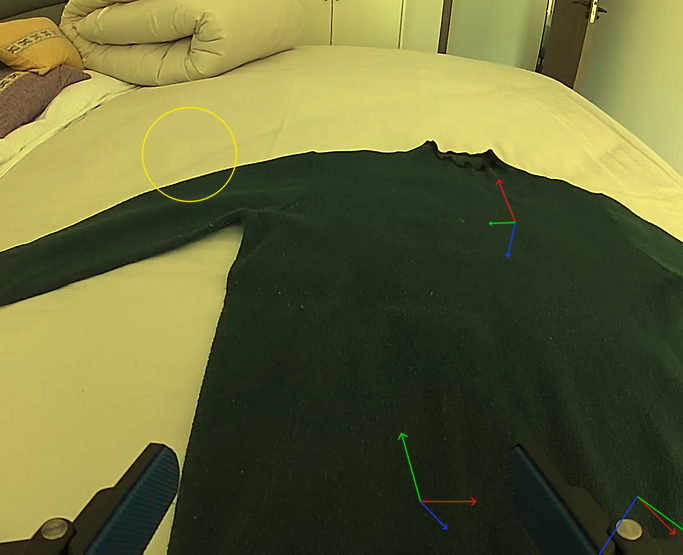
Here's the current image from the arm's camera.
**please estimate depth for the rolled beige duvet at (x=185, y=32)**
Roughly 86.3 cm

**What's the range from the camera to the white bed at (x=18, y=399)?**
Roughly 20.7 cm

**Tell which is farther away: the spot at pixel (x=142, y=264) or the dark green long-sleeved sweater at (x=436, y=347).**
The spot at pixel (x=142, y=264)

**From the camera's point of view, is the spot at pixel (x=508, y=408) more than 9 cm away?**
Yes

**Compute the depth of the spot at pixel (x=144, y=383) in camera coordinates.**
Roughly 22.8 cm

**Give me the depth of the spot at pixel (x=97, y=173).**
Roughly 48.2 cm

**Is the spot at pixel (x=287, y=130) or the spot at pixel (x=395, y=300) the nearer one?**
The spot at pixel (x=395, y=300)

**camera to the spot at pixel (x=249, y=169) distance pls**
Roughly 45.6 cm

